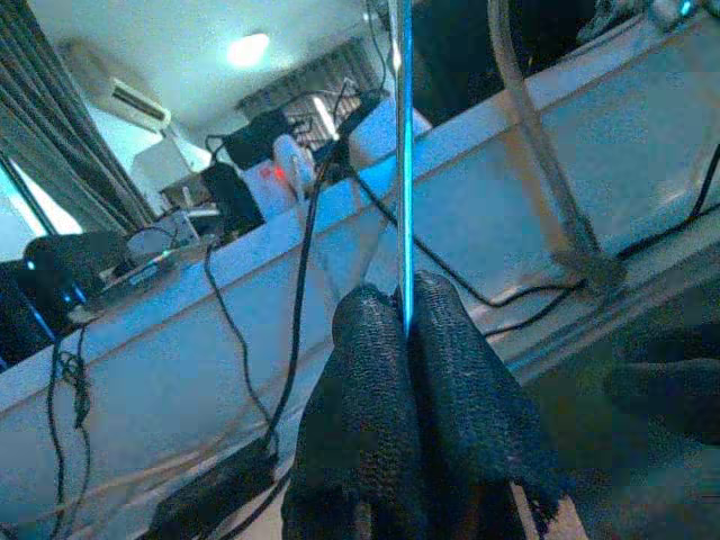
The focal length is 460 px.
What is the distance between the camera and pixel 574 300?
1.635 ft

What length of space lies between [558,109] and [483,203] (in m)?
0.132

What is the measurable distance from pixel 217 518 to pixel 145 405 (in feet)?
0.468

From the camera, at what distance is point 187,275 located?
1.525 ft

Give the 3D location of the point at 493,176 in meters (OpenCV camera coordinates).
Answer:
(0.142, -0.104, 0.490)

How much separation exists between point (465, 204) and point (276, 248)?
209 millimetres

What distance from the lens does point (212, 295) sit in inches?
18.84

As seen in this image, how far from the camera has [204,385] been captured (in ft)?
1.622

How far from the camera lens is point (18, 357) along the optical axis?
1.725 ft

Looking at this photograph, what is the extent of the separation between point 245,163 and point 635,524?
0.540 metres

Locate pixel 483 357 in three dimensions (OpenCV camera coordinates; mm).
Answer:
(19, 13, 70)

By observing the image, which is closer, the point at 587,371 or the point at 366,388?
the point at 366,388

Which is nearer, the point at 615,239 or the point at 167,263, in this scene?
the point at 167,263

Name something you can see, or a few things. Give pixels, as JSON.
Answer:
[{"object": "thin upright metal rod", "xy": [401, 145]}]

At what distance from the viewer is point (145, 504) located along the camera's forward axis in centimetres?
50.4

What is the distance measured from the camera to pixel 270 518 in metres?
0.425

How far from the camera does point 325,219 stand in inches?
18.48
